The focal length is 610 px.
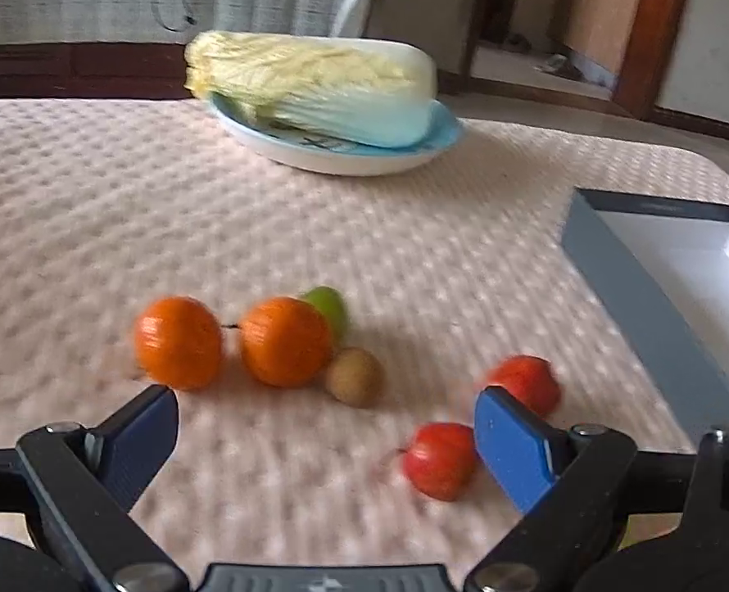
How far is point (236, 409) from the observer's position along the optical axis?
9.73 inches

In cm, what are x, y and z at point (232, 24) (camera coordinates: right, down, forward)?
(-37.1, -76.8, 159.2)

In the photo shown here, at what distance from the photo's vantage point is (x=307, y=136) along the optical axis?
1.565 feet

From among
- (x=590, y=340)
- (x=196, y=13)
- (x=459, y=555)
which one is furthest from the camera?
(x=196, y=13)

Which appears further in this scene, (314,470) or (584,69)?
(584,69)

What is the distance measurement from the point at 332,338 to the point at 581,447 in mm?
182

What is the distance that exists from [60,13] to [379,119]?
58.77 inches

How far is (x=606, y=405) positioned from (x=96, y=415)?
0.770 ft

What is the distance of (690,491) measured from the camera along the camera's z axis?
0.075 metres

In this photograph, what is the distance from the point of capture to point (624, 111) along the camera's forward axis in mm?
2623

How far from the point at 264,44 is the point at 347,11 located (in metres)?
1.318

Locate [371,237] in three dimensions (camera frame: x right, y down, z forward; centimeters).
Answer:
(0.4, -3.6, 37.9)

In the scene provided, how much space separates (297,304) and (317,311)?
0.41 inches

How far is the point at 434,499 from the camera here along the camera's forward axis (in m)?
0.228

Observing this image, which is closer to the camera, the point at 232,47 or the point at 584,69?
the point at 232,47

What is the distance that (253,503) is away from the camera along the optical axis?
0.212 meters

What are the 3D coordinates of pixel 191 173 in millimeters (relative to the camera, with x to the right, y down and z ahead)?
(-119, -84, 406)

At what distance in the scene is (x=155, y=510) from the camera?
199 millimetres

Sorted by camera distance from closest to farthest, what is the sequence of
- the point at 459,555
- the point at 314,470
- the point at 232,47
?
the point at 459,555 → the point at 314,470 → the point at 232,47

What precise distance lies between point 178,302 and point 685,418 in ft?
0.806

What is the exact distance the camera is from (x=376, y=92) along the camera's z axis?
435 millimetres

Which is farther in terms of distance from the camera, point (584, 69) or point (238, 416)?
point (584, 69)

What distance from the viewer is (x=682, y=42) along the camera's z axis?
7.680 feet
